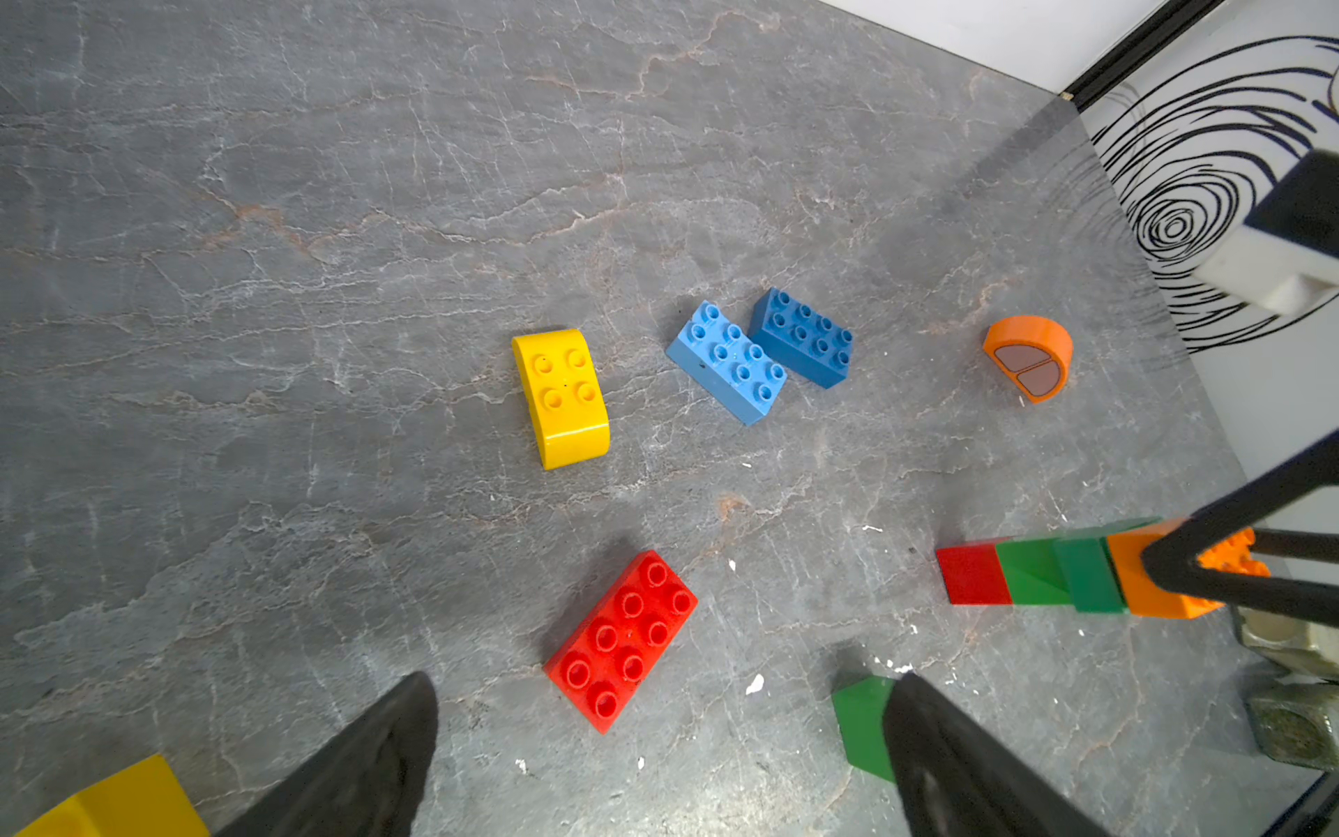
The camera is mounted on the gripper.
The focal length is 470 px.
> the light blue brick at (x=718, y=356) broader than 58 millimeters
Answer in JSON.
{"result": false}
> Could you check which is nearer to the camera, the small green brick at (x=862, y=702) or the red oblong studded plastic brick at (x=607, y=658)? Answer in JSON.
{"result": "red oblong studded plastic brick"}
> Does the red oblong studded plastic brick at (x=607, y=658) surpass 62 millimeters in width? Answer in JSON.
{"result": false}
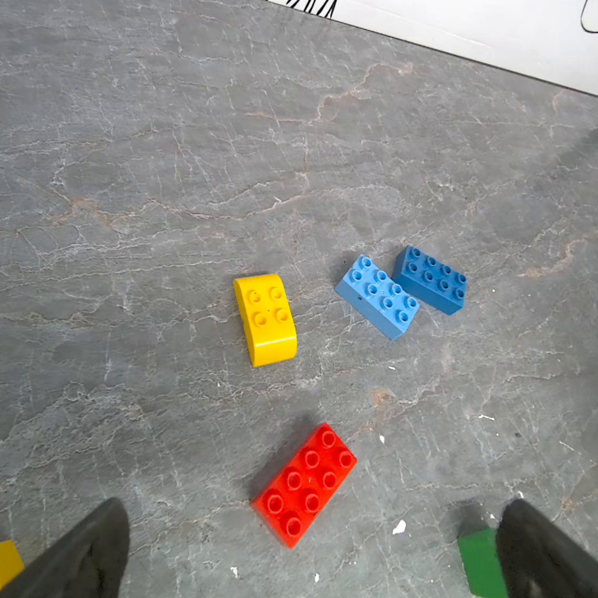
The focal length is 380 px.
> the yellow brick at (x=260, y=293) broader than 16 millimeters
Answer in JSON.
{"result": true}
